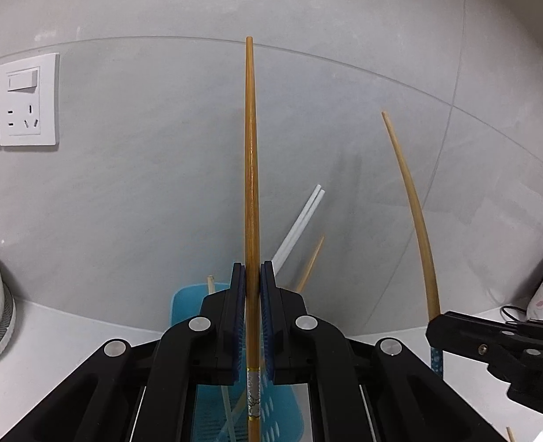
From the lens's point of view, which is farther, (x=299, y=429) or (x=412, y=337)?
(x=412, y=337)

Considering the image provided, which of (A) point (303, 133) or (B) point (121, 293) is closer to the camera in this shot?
(A) point (303, 133)

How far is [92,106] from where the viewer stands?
0.586 ft

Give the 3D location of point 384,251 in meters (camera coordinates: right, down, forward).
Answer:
(0.133, 0.036, 0.298)

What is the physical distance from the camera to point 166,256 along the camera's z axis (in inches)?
10.27

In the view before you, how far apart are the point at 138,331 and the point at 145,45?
1.091 ft

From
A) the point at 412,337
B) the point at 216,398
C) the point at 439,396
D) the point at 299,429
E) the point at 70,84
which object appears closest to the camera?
the point at 439,396

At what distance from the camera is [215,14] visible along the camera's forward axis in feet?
0.53

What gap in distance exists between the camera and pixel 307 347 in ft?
0.25

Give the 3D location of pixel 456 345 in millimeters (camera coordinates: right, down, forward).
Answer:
(102, 69, 112)

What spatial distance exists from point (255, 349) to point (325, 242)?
6.82 inches

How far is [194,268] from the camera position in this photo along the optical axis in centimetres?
27.2

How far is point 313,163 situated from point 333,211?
0.180 feet

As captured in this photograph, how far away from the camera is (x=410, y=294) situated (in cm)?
34.9

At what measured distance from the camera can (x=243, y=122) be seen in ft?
0.69

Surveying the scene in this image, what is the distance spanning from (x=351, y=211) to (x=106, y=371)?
0.815 ft

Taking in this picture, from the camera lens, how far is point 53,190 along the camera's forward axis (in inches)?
8.14
